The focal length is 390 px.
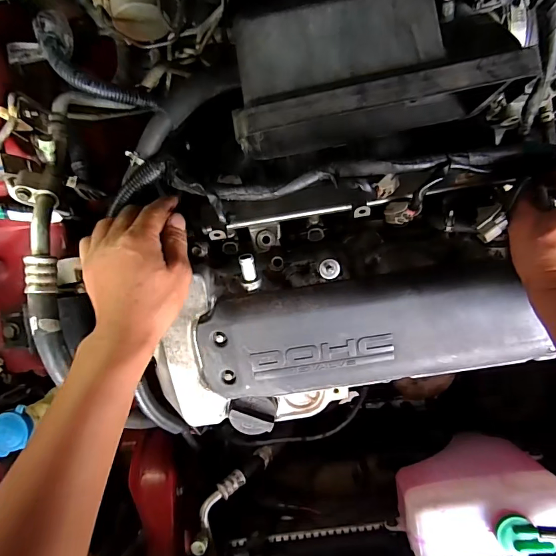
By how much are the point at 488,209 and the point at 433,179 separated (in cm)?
5.8

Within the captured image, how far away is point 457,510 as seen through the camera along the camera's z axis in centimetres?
41.9

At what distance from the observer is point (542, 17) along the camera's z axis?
317 mm

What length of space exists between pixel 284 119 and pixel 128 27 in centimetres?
31.1

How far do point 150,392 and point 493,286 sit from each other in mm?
383

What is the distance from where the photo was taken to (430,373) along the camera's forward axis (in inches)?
16.08

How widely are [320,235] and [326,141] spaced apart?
0.323 feet

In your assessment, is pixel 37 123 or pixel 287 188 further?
pixel 37 123

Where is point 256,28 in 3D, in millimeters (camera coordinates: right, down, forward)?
(-16, -186, 302)

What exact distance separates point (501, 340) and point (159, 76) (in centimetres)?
54.0

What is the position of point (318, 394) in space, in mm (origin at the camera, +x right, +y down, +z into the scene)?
(55, 158, 525)

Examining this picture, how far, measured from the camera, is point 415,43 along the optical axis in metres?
0.294

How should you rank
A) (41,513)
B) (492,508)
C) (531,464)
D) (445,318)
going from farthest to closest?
1. (531,464)
2. (492,508)
3. (445,318)
4. (41,513)

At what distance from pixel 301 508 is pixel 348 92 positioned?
0.510m

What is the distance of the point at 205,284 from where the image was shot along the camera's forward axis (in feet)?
1.312

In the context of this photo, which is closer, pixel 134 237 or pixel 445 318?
pixel 134 237

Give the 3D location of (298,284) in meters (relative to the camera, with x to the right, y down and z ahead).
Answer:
(0.021, 0.007, 0.410)

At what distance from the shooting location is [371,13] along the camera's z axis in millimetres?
296

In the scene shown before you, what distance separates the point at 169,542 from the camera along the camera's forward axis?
47.9 centimetres

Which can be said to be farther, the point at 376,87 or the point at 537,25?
the point at 537,25

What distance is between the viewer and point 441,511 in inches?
16.64

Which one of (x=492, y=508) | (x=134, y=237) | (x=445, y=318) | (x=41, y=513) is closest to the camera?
(x=41, y=513)

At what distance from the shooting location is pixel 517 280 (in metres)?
0.359
